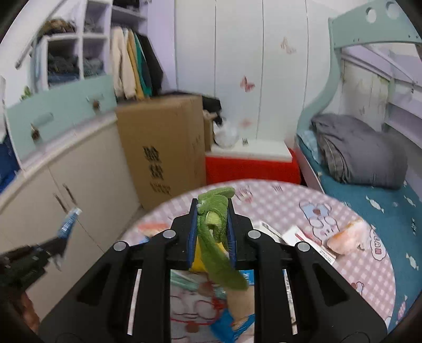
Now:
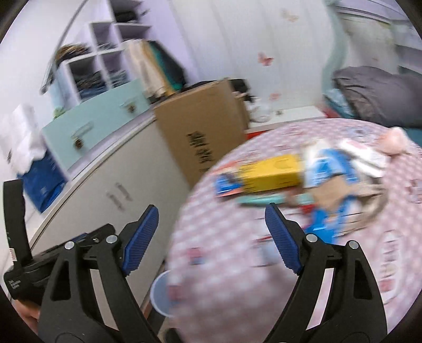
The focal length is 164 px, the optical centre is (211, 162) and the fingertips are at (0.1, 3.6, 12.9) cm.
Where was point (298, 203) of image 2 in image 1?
[210, 295]
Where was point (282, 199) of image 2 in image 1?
[196, 285]
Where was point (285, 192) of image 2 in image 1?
[201, 279]
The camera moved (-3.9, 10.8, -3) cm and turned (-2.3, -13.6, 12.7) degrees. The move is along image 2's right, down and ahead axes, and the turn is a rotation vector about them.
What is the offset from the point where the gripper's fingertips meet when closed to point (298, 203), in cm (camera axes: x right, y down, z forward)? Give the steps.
In image 1: (210, 295)
Lens distortion: too large to triangulate
Depth ≈ 19.2 cm
Right of the camera ≈ 11.6 cm
Down from the camera ≈ 5.6 cm
From the fingertips = (right, down, depth) - fingertips = (11.6, 5.6, 19.2) - (0.1, 3.6, 12.9) = (11.5, 2.0, 6.3) cm
Between the fingers? no
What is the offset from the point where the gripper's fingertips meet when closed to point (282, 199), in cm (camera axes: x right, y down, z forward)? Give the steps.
In image 1: (196, 285)
Lens distortion: too large to triangulate
Depth ≈ 20.9 cm
Right of the camera ≈ 9.8 cm
Down from the camera ≈ 5.2 cm
From the fingertips = (right, down, depth) - fingertips = (9.8, 5.2, 20.9) - (0.1, 3.6, 12.9) = (9.7, 1.6, 8.0) cm
Between the fingers? no
